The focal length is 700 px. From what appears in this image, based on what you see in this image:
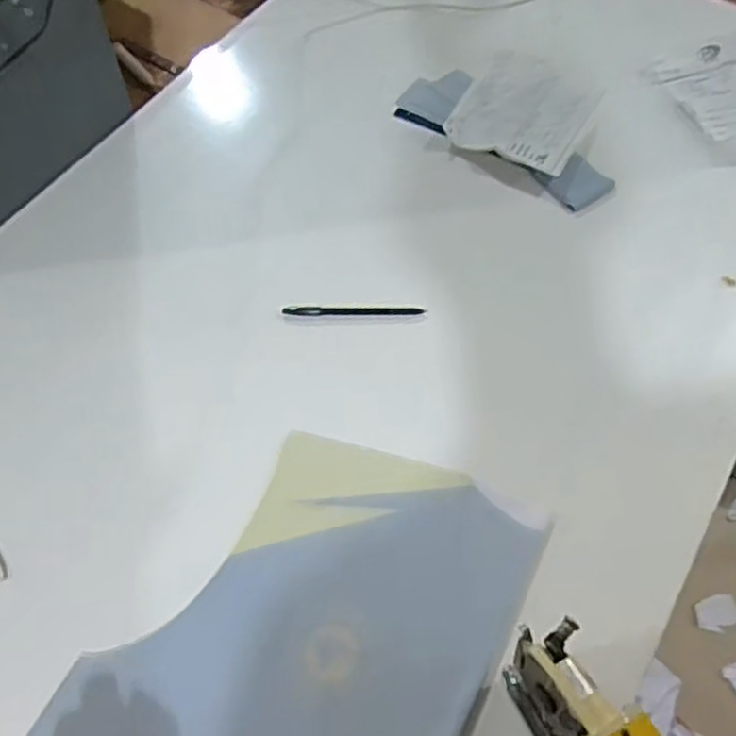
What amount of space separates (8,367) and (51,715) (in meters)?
0.31

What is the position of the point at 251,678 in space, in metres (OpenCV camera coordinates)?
(-0.092, 0.246, 0.553)

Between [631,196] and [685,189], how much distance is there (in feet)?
0.22

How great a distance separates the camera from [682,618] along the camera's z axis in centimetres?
130.6

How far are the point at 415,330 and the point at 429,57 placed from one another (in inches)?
16.83

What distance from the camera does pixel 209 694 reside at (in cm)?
54.8

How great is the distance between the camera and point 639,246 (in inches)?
30.91

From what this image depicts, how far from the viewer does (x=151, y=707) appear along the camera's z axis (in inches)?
21.51

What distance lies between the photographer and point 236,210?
0.78 meters

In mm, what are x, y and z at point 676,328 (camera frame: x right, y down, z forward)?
(323, -41, 732)

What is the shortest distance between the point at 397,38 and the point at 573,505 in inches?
26.41

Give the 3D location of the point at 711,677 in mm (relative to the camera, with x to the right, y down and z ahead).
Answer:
(623, 561, 1266)

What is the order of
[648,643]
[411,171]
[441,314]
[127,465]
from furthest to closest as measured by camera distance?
[411,171], [441,314], [127,465], [648,643]

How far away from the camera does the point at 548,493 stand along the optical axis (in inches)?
25.02

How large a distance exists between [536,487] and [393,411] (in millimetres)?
151

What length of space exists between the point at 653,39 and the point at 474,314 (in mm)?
499

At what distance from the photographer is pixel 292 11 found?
0.96 metres

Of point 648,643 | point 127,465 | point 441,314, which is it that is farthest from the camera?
point 441,314

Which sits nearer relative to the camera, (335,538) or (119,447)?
(335,538)

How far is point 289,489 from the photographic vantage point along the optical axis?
0.61 metres

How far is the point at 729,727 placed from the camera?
48.24 inches

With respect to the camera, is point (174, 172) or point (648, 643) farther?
point (174, 172)

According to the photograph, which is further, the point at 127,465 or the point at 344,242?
the point at 344,242
